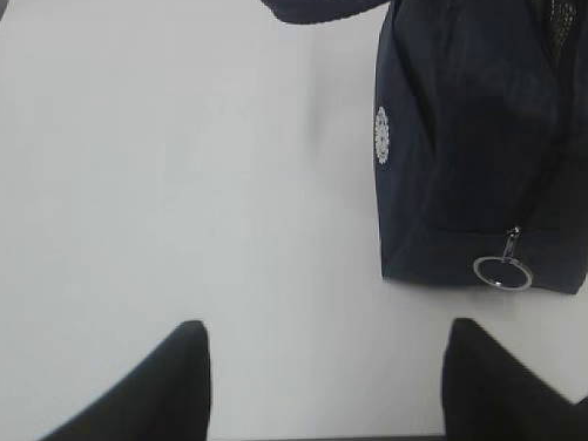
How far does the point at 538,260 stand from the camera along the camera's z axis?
0.963ft

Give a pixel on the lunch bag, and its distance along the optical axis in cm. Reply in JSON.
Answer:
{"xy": [492, 121], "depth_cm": 21.8}

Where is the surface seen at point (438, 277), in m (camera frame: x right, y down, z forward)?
(0.082, 0.032, 0.325)

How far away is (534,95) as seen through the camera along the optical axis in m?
0.210

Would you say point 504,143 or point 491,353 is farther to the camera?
point 504,143

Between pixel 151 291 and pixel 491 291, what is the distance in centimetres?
20.7

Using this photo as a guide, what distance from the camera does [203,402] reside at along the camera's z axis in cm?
11.5

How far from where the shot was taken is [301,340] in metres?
0.340

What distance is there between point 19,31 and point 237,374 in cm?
36.1

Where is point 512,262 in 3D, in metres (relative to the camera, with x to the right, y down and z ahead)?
(0.110, 0.021, 0.288)

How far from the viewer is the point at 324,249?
0.369 meters

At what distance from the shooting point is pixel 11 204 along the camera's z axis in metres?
0.407

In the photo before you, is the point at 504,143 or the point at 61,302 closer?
the point at 504,143

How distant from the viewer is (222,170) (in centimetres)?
40.8

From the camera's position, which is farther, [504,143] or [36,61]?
[36,61]

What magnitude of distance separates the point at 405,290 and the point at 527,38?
0.178m

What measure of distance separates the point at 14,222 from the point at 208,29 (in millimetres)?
215

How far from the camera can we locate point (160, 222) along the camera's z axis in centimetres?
39.0
